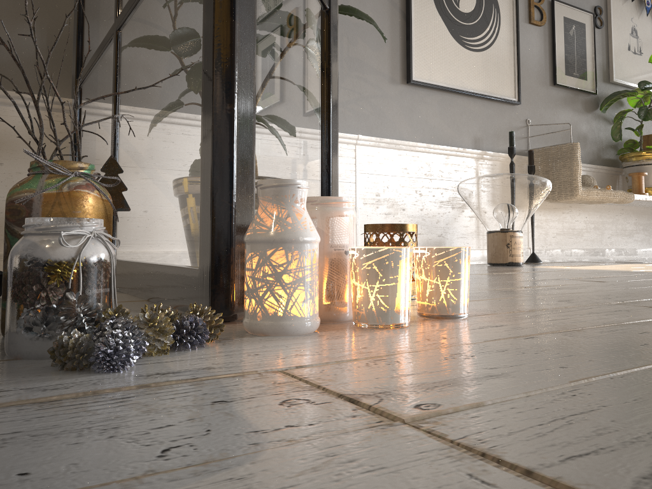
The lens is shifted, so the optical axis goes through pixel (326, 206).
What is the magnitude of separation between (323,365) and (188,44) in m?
0.63

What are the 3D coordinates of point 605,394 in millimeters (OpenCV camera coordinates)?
(193, 130, 389)

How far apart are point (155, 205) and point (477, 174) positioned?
2245 mm

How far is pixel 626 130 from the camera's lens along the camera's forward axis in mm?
3766

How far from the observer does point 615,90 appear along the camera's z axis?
3726 mm

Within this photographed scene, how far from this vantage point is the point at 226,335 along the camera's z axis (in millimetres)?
635

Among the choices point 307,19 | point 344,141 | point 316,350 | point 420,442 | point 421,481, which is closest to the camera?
point 421,481

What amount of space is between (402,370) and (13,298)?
0.35 meters

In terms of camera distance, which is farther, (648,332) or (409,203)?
(409,203)

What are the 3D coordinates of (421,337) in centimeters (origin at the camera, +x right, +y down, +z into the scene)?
(11, 15, 62)

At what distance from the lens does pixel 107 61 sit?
1.47 meters

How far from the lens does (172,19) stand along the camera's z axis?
39.0 inches

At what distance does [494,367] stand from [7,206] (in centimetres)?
53

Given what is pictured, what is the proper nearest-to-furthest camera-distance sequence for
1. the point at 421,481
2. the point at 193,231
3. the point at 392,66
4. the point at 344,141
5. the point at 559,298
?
the point at 421,481 → the point at 193,231 → the point at 559,298 → the point at 344,141 → the point at 392,66

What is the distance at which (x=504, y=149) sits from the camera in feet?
10.2

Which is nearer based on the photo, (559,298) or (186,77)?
(186,77)

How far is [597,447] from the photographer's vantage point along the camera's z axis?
28cm

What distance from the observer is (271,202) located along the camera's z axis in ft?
2.13

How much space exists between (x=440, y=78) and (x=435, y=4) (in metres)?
0.38

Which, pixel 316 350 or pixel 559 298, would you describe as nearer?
pixel 316 350

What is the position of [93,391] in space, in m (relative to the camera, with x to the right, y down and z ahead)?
(-0.16, 0.13, 0.39)

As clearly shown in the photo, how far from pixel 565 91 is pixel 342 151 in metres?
1.71

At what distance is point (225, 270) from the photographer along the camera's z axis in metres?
0.72
